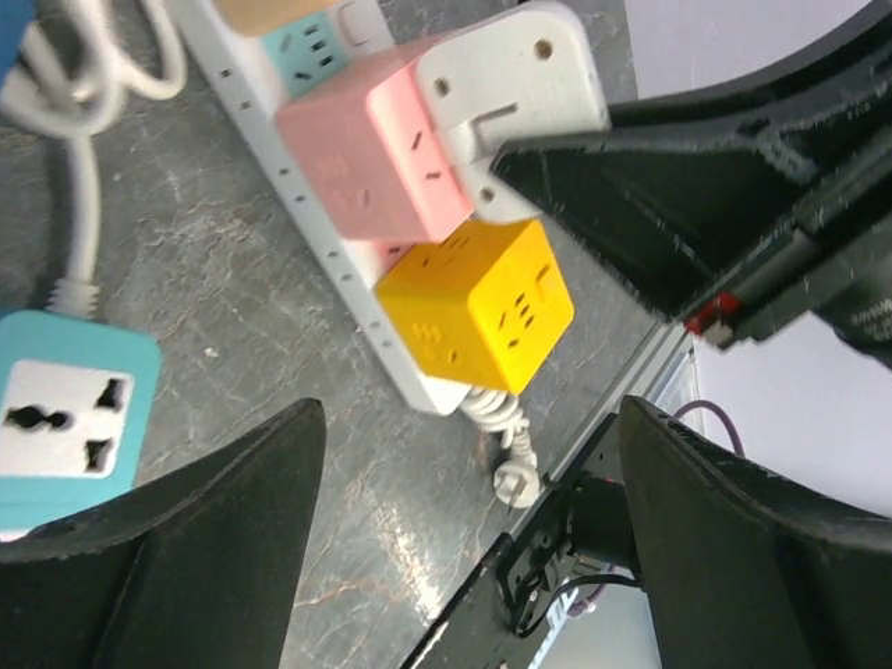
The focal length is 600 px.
Q1. If a tracker's offset is estimated x minus true x (rightward positive), and it put the estimate on the yellow cube at (473,296) when the truth was the bare white outlet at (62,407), is the offset positive or negative?
A1. Positive.

Q2. Loading items starting from the right side of the image, is the bare white outlet loaded after or before the yellow cube at (473,296)?
A2. After.

Q3. If you rotated this photo by 180 degrees, would the bare white outlet be the higher of the two, compared with the yellow cube at (473,296)?
A3. Yes.

